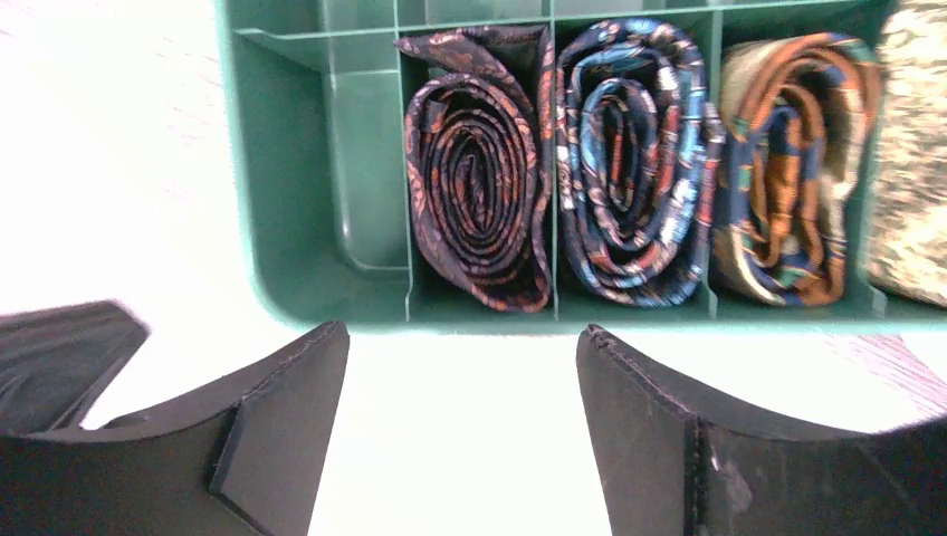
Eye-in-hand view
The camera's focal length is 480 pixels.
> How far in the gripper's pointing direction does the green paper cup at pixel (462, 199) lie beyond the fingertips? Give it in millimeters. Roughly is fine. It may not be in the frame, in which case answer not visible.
not visible
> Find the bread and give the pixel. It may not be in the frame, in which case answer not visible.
not visible
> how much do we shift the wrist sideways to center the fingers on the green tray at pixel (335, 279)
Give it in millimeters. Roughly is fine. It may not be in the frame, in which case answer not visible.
Left 65 millimetres
